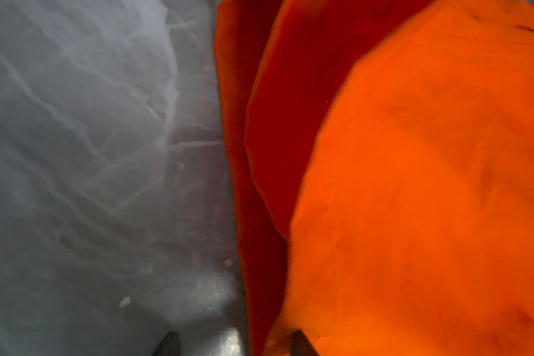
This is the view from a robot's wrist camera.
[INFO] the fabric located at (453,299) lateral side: Right.
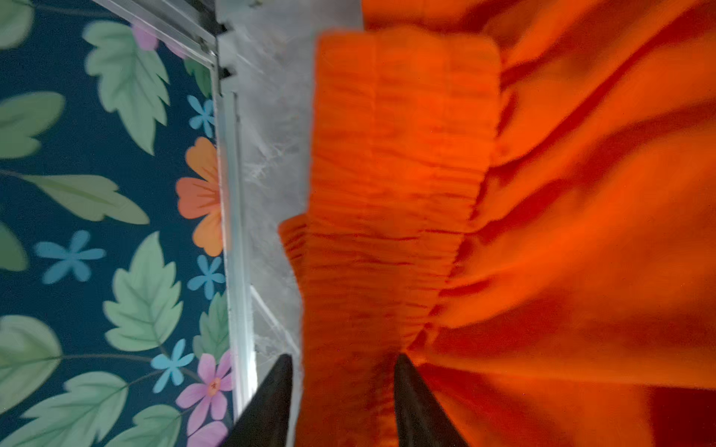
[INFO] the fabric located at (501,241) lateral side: Right.
